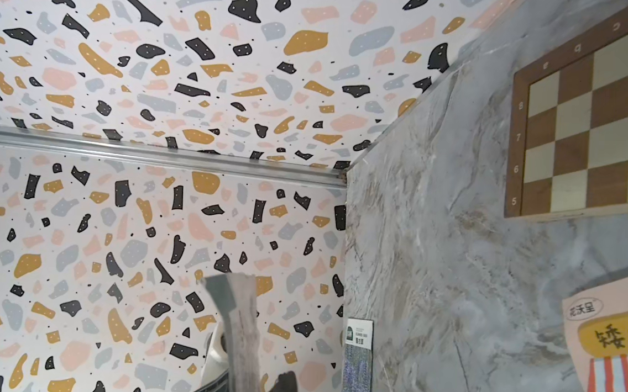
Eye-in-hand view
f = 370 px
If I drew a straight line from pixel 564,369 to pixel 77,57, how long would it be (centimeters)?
67.0 cm
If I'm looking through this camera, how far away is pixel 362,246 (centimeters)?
69.9 cm
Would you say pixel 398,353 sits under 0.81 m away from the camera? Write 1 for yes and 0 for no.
1
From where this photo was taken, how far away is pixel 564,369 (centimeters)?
31.6 cm
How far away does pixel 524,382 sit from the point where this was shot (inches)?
13.5 in
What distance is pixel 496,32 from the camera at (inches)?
18.3 in
